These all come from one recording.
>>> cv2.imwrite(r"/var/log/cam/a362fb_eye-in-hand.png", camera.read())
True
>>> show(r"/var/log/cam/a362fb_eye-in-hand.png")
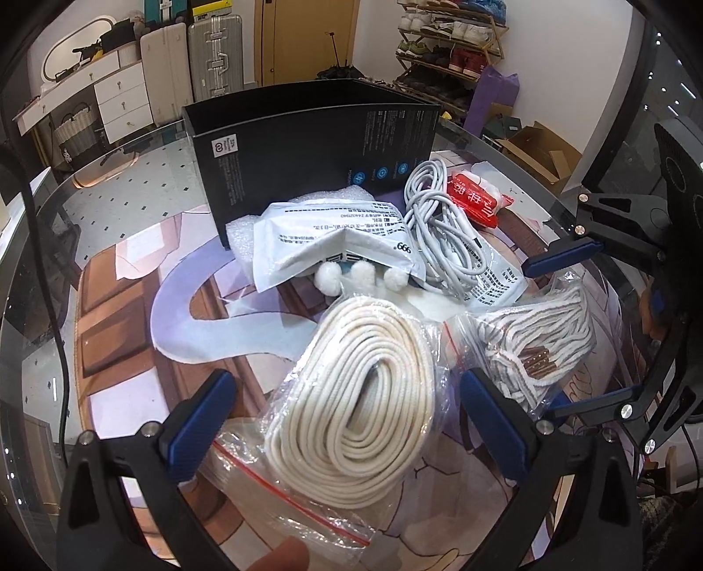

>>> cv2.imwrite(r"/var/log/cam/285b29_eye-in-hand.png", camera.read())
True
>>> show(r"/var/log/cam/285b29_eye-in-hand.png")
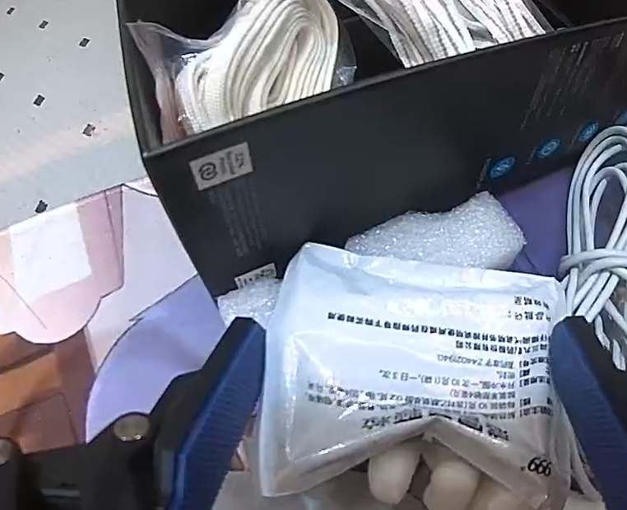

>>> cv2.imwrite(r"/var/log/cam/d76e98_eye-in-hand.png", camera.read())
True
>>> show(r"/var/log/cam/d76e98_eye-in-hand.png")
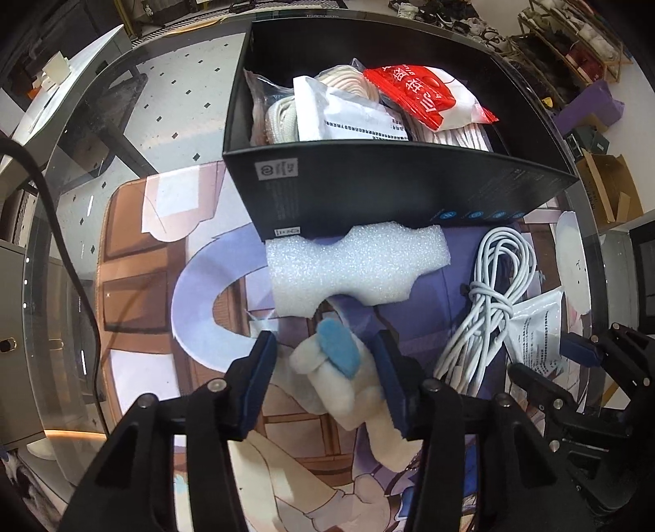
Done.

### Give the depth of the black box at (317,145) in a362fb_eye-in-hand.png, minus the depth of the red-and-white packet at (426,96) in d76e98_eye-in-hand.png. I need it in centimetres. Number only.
3.9

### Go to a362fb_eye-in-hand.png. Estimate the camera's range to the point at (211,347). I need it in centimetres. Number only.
12.1

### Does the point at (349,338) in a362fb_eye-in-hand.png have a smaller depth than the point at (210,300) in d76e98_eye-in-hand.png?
Yep.

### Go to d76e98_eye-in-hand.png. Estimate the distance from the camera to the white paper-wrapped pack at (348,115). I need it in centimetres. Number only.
11.3

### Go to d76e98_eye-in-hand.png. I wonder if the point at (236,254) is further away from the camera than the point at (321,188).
Yep.

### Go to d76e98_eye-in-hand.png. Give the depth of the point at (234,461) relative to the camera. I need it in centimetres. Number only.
11.1

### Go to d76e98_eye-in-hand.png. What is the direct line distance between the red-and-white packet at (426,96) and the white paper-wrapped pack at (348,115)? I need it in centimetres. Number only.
4.4

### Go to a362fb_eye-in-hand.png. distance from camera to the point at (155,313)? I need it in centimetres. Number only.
12.6

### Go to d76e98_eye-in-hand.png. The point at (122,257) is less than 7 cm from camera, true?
Nope.

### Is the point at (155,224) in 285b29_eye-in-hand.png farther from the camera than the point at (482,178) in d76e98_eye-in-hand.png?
Yep.

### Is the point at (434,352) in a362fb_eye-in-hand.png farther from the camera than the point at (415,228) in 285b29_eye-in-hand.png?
Nope.

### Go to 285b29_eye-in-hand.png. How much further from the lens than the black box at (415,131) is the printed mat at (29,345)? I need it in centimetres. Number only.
3.5

